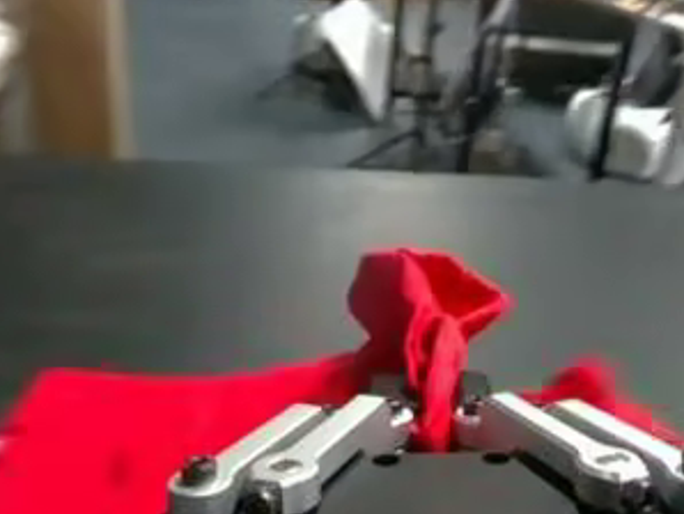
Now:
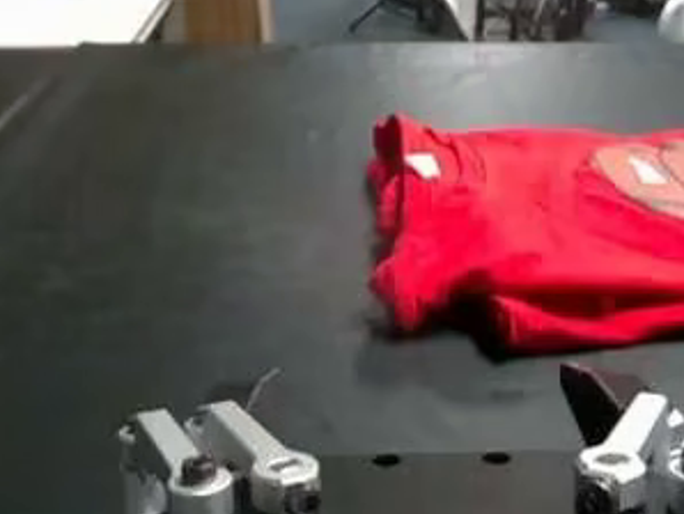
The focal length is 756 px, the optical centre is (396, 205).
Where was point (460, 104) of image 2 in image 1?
[300, 268]
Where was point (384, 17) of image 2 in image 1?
[292, 88]
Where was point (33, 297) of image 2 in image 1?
out of view
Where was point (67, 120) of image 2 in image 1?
out of view
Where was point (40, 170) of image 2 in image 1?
out of view
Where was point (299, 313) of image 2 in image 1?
out of view
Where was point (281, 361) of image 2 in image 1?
out of view
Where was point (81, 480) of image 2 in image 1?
out of view
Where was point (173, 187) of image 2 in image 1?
out of view
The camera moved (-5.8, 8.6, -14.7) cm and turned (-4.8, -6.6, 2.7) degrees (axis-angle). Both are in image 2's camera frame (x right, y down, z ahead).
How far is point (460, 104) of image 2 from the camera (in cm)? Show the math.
Same point in image 1: (300, 268)
Lens distortion: small
With the camera's turn undone = (300, 268) rotated by (4.8, 6.6, -2.7) degrees = (389, 207)
Shift in y = 207 − 104 = 103 px
Pixels from centre = 207 − 205 = 2 px
Depth = (focal length × move down − pixels from centre × move ahead) / shift = (756 × 8.6 − 2 × (-14.7)) / 103 = (6501.6 − (-29.4)) / 103 = 6531 / 103 = 63.4 cm
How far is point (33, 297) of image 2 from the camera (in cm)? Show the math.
Same point in image 1: out of view, so can't triangulate
Depth ≈ 38.9 cm
